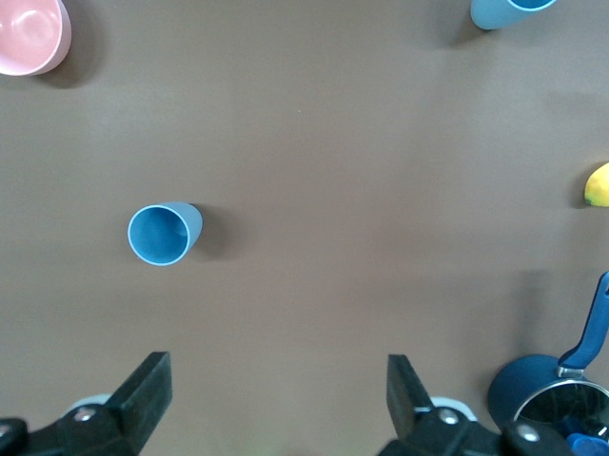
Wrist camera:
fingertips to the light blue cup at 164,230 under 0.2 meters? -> No
